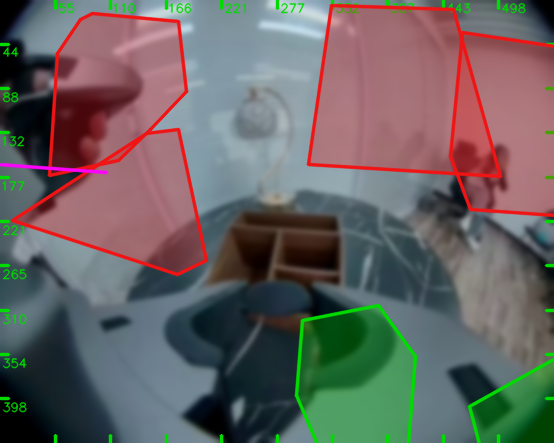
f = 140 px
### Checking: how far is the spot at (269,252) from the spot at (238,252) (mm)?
69

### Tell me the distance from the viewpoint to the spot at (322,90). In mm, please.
503

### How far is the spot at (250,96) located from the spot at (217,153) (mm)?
267

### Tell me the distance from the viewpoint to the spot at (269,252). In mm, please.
259

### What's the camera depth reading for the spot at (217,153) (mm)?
517

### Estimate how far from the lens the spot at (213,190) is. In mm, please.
588

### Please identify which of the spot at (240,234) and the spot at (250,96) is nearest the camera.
spot at (240,234)

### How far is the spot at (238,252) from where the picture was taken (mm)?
282

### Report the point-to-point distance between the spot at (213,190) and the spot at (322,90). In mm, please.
689

